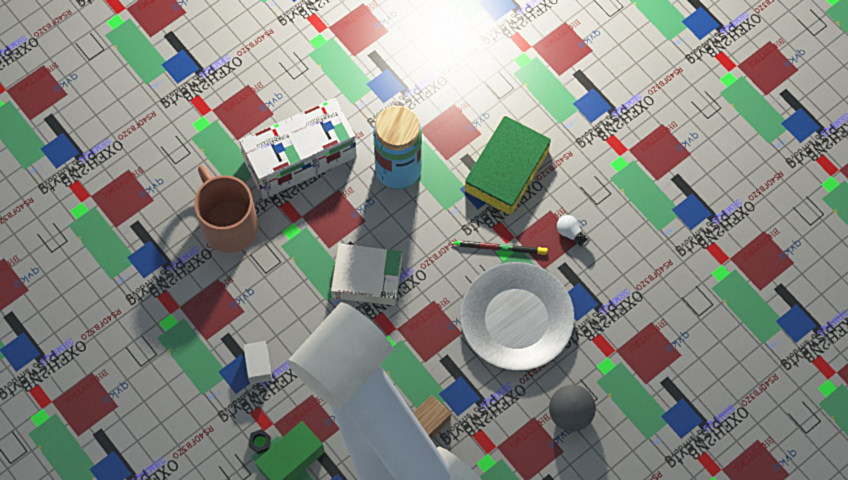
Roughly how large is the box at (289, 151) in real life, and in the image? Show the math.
Real size ≈ 14.4 cm
Endpoints: (249, 170), (349, 125)
Apparent size = √((349 - 249)² + (170 - 125)²) = 110 px
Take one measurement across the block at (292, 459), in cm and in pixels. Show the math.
Real size ≈ 4.6 cm
Endpoints: (278, 442), (302, 470)
Apparent size = √((302 - 278)² + (470 - 442)²) = 37 px
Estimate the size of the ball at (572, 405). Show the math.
Real size ≈ 5.7 cm
Endpoints: (572, 385), (572, 431)
Apparent size = 431 - 385 = 46 px
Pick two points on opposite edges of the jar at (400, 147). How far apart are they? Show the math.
Real size ≈ 6.0 cm
Endpoints: (374, 147), (421, 147)
Apparent size = 421 - 374 = 47 px
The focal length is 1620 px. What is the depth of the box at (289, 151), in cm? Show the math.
Depth = focal length × real size / apparent size = 1620 × 14.4 / 110 = 212.1 cm
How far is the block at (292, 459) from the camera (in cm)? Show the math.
Depth = focal length × real size / apparent size = 1620 × 4.6 / 37 = 201.4 cm
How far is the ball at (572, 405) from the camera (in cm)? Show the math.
Depth = focal length × real size / apparent size = 1620 × 5.7 / 46 = 200.7 cm
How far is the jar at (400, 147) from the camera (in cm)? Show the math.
Depth = focal length × real size / apparent size = 1620 × 6.0 / 47 = 206.8 cm
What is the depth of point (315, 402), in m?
2.06
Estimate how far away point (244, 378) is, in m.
2.07
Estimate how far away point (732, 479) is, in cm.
202.8
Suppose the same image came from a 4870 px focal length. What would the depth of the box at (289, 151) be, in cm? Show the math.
Depth = focal length × real size / apparent size = 4870 × 14.4 / 110 = 637.5 cm
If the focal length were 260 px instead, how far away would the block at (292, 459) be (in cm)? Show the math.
Depth = focal length × real size / apparent size = 260 × 4.6 / 37 = 32.3 cm
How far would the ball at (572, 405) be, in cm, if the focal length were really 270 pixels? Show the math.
Depth = focal length × real size / apparent size = 270 × 5.7 / 46 = 33.5 cm
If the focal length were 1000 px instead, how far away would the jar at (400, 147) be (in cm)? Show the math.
Depth = focal length × real size / apparent size = 1000 × 6.0 / 47 = 127.7 cm
